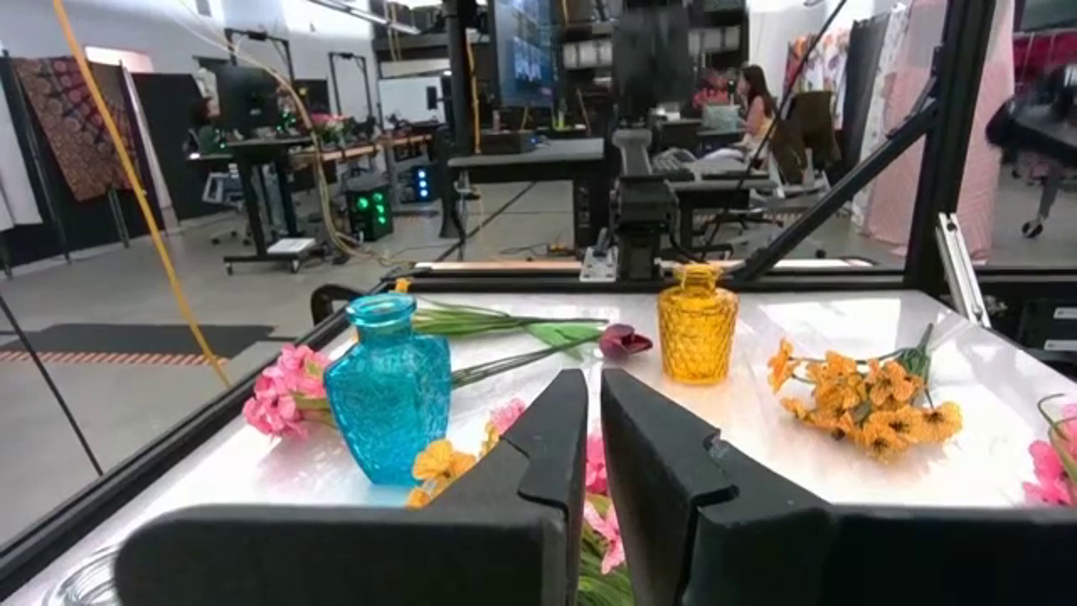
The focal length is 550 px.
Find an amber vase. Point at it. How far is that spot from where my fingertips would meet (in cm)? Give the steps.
Where the fingertips would meet: at (593, 404), depth ≈ 11.0 cm
Amber vase: at (697, 305), depth ≈ 48.1 cm
Ahead = object depth - fingertip depth = 48.1 - 11.0 = 37.1 cm
Right of the fingertips ≈ 12.6 cm
Down from the fingertips ≈ -2.2 cm
Distance = √(ahead² + right² + down²) = √(37.1² + 12.6² + (-2.2)²) = 39.2 cm
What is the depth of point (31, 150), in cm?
459.9
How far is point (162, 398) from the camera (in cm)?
245.3
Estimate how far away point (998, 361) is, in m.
0.51
